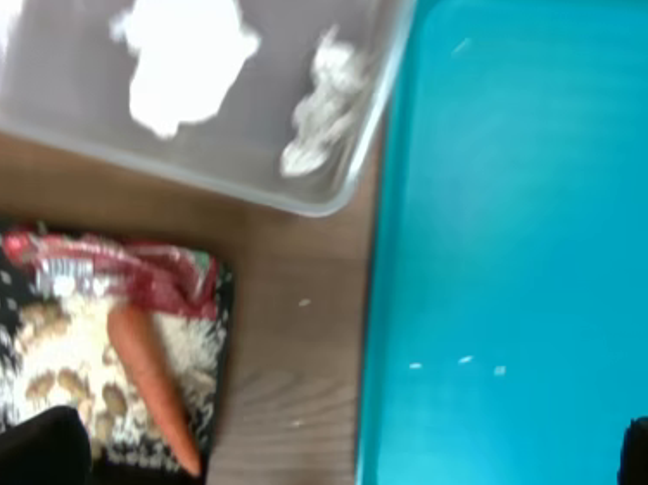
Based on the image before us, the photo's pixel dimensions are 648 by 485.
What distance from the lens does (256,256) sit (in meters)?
0.406

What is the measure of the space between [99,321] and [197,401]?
9.0 centimetres

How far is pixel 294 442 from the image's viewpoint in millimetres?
418

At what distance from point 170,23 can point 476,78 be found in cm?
20.6

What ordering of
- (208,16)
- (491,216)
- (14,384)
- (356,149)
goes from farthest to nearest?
(14,384) → (491,216) → (208,16) → (356,149)

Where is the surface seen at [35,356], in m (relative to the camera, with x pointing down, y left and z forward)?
(0.083, 0.208, 0.416)

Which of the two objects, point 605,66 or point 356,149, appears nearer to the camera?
point 356,149

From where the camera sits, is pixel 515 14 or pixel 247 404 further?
pixel 247 404

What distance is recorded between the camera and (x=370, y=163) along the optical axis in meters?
0.390

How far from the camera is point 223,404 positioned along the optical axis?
419 mm

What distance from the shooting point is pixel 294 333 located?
41.0 centimetres

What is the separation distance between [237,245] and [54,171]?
14.0 cm

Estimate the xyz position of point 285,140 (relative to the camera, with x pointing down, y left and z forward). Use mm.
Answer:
(-71, 26, 392)

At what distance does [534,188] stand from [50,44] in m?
0.351

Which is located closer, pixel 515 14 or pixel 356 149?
pixel 356 149

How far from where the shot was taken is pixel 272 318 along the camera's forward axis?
1.346ft

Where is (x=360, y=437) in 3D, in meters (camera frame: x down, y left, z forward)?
(0.141, -0.027, 0.404)

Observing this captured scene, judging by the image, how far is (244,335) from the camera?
1.354 feet

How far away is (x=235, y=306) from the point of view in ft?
1.347

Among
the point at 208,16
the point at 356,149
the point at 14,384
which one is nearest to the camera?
the point at 356,149

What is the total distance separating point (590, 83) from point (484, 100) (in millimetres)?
74

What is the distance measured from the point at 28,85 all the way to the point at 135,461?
0.281 meters

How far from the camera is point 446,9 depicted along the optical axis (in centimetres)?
37.8
